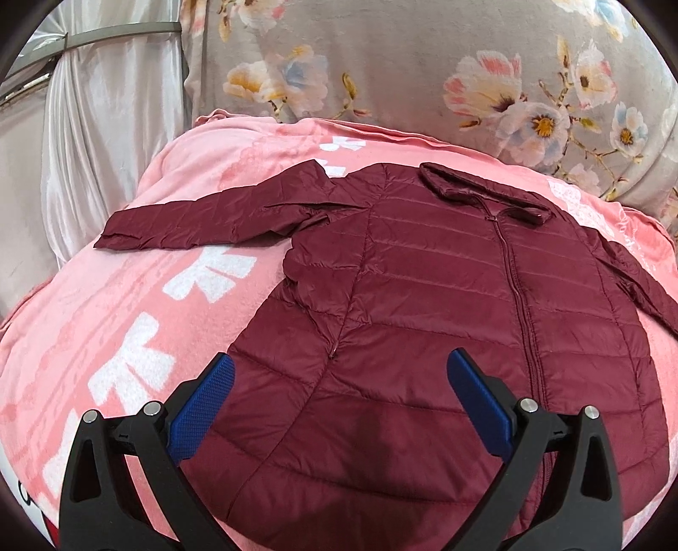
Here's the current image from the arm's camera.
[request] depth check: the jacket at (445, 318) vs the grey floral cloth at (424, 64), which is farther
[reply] The grey floral cloth, I'd say.
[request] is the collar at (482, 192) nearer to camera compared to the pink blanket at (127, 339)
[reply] No.
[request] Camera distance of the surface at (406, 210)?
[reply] About 32.7 cm from the camera.
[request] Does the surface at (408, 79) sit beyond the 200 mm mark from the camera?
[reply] Yes.
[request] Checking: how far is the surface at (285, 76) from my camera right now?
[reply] About 49.5 cm from the camera.
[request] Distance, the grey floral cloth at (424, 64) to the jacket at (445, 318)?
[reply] roughly 51.3 cm
